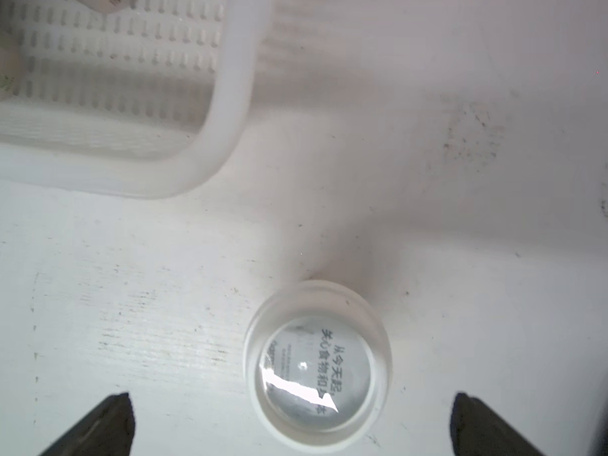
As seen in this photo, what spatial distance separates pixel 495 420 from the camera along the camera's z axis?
0.276ft

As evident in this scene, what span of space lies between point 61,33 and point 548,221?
1.124ft

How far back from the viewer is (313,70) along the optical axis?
0.720 ft

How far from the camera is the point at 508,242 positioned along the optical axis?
0.225 metres

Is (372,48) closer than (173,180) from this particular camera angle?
No

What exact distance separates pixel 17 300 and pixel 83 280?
0.170ft

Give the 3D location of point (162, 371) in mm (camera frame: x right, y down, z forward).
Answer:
(-99, 93, 229)

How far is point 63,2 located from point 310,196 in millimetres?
210

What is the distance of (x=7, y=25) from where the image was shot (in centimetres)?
21.7

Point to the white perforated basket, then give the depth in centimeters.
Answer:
(232, 122), 11.9 centimeters

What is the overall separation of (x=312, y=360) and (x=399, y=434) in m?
0.115

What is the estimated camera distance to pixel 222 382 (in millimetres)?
229

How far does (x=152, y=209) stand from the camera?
224 millimetres

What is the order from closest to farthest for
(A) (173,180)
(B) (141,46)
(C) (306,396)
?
(A) (173,180)
(C) (306,396)
(B) (141,46)

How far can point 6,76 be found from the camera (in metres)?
0.202

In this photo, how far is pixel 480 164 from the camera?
0.223 metres

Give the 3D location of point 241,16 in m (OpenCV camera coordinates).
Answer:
(-0.023, -0.071, 0.119)

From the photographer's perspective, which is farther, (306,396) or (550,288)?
(550,288)
